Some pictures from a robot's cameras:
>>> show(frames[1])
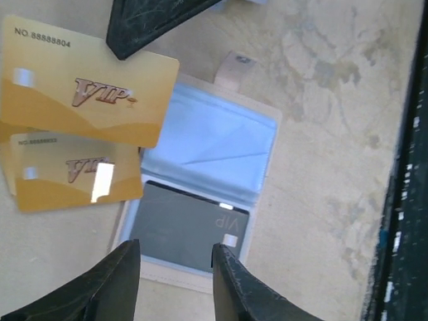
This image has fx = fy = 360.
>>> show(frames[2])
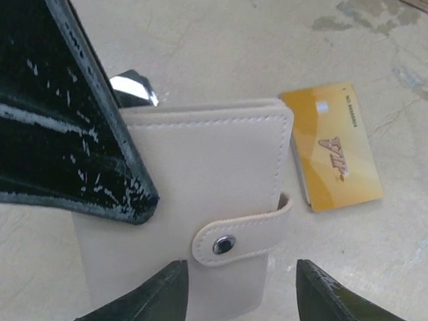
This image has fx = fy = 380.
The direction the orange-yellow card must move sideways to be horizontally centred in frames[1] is right.
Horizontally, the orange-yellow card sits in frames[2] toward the right.
